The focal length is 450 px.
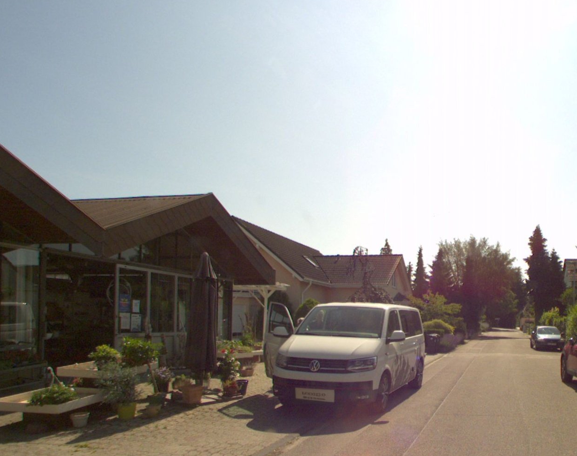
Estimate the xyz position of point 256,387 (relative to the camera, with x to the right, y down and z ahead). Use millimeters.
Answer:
(-656, 3191, 9341)

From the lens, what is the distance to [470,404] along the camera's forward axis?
277 inches

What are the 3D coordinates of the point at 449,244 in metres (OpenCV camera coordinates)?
(18.35, 1.36, 50.32)

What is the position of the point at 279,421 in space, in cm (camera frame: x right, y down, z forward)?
(-16, 279, 658)

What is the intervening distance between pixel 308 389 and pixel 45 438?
3.29m

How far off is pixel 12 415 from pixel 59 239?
151 inches

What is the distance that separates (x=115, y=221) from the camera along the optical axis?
10409mm

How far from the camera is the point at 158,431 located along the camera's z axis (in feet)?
20.5

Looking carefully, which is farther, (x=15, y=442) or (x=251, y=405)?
(x=251, y=405)

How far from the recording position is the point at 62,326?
45.6 ft

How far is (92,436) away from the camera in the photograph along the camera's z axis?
20.2 feet

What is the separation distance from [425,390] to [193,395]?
4.55 m

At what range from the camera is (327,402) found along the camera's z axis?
7.80 metres

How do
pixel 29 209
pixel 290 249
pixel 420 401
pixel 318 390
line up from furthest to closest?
pixel 290 249 > pixel 29 209 > pixel 420 401 > pixel 318 390

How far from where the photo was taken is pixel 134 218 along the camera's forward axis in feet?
35.6

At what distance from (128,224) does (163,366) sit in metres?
3.12

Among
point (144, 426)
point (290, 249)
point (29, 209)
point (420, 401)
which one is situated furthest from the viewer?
point (290, 249)

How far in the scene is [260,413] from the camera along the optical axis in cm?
709

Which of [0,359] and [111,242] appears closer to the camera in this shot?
[0,359]

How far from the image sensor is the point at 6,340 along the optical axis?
10.8 m

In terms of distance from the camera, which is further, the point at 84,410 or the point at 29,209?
the point at 29,209

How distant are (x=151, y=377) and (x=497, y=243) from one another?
47.1 metres

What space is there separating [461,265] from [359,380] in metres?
45.9
